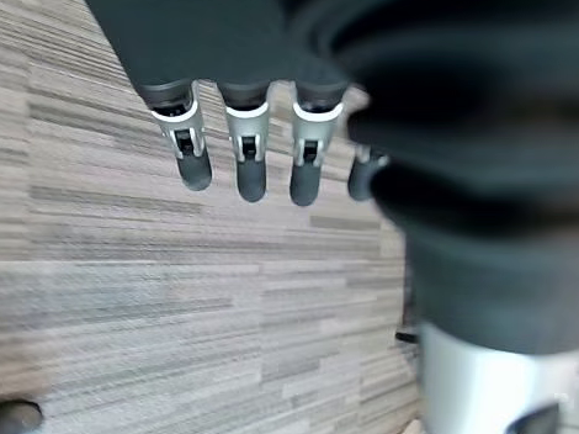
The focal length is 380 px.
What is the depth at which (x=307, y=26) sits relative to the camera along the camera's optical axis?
64mm

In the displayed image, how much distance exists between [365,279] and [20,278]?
2.568 feet

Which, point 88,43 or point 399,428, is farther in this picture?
point 399,428

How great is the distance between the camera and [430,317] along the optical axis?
0.09 metres

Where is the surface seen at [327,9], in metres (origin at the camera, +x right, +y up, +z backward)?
(0.006, 0.030, -0.059)

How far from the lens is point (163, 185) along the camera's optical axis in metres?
0.68

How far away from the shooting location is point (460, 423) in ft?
0.33

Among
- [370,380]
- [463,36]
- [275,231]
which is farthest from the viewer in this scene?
[370,380]

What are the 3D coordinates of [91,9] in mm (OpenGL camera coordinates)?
(-33, 35, -71)

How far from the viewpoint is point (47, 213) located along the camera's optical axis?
56.8cm

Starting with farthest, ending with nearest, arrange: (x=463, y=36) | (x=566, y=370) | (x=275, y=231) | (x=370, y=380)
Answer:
(x=370, y=380)
(x=275, y=231)
(x=566, y=370)
(x=463, y=36)

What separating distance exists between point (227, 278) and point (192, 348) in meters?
0.15

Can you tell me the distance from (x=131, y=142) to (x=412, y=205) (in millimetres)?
649

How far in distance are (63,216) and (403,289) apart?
0.95 metres

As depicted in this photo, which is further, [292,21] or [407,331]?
[407,331]

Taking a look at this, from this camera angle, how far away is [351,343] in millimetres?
1006

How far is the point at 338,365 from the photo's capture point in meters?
0.97

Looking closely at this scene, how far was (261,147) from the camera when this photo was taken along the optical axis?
0.16 metres

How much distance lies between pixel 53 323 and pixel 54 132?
10.84 inches

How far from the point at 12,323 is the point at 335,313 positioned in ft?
2.19

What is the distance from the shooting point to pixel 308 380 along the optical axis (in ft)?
2.93

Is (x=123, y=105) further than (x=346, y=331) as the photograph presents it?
No

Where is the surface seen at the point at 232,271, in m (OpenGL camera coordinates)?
(-0.114, -0.112, -0.768)
